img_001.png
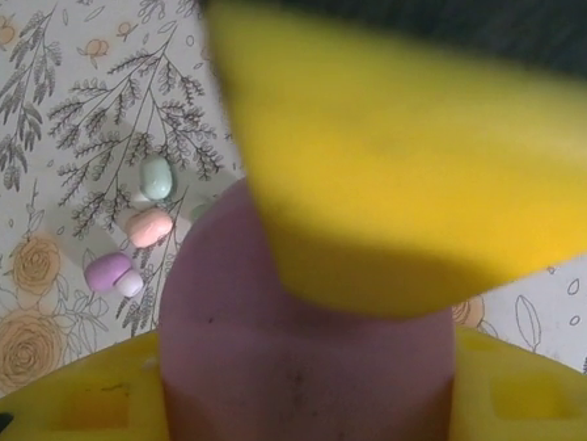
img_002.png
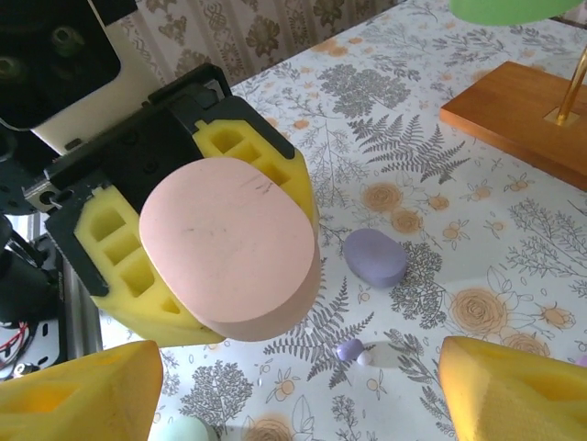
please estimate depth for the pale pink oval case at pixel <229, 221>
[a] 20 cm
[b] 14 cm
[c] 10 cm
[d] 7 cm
[c] 10 cm

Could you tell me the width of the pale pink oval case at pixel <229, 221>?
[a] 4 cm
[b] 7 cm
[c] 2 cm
[a] 4 cm

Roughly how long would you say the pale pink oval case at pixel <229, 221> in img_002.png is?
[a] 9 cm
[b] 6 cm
[b] 6 cm

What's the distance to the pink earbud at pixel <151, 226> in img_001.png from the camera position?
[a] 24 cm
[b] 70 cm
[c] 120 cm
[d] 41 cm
[a] 24 cm

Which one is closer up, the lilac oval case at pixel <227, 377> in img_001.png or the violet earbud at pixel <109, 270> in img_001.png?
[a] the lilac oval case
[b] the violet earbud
[a] the lilac oval case

